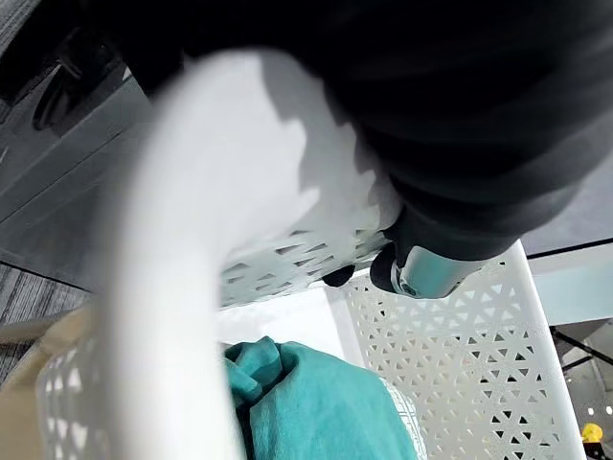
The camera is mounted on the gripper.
Q: does the point at (x=74, y=365) sit further than 7 cm away from the lens
Reply YES or NO.
A: YES.
Q: I want to know how far the point at (x=401, y=352) is from the point at (x=275, y=215). Round it.
A: 23 cm.
Q: The point at (x=232, y=151) or the point at (x=66, y=172): which one is nearer the camera?
A: The point at (x=232, y=151).
Q: What's the depth to the point at (x=389, y=322)? Round it.
A: 27 cm.
Q: how far apart the point at (x=66, y=172) and the point at (x=389, y=322)
Round it.
A: 39 cm.
Q: Say which is nearer to the lens: the point at (x=346, y=188) or the point at (x=401, y=352).
A: The point at (x=346, y=188).
Q: distance from camera to the point at (x=275, y=215)? Round it.
A: 6 cm.
Q: Measure the point at (x=232, y=151) to the point at (x=74, y=365), straight line. Round it.
A: 9 cm.
